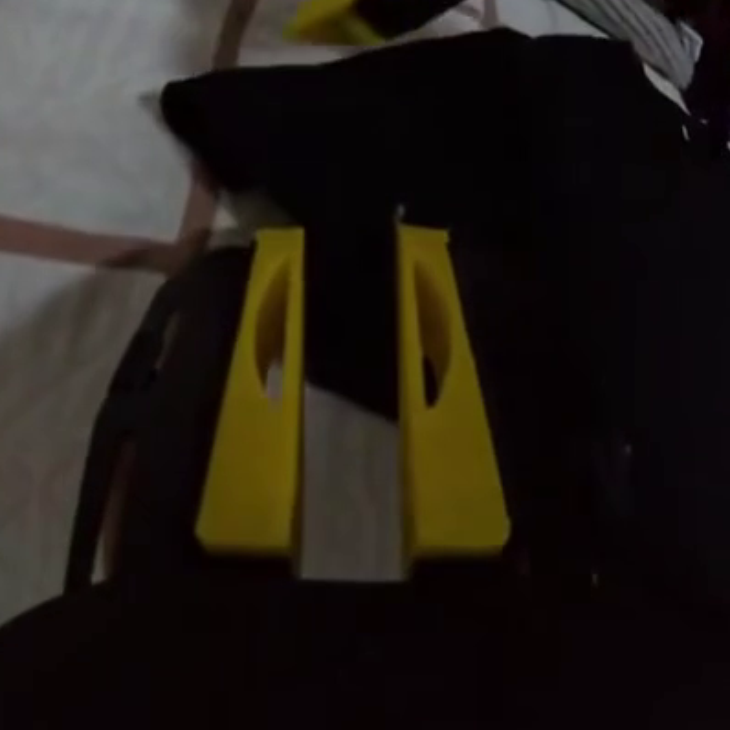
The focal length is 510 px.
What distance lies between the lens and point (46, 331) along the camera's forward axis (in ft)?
0.582

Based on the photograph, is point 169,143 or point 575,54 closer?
point 169,143

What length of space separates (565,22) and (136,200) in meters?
0.441

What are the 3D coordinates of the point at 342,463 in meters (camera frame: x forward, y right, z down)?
(0.243, -0.010, 0.046)

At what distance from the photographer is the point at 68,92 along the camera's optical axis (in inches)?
7.00

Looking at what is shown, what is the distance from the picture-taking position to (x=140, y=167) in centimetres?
19.6

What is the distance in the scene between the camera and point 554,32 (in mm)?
389

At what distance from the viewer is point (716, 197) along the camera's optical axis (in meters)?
0.505

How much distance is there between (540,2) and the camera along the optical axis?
38.5 cm

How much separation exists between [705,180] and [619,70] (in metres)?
0.190

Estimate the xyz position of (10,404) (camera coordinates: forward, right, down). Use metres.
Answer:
(0.170, -0.133, 0.022)

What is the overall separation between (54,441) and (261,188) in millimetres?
141

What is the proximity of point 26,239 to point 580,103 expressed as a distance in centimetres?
39.1

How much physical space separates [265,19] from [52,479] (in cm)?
24.8

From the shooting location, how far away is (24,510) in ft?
0.562

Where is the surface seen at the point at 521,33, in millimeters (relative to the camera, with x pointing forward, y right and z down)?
(331, 127, -248)

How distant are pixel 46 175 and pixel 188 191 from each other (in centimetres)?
6.2

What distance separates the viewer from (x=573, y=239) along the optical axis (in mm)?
326

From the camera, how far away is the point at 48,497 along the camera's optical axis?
17.6cm
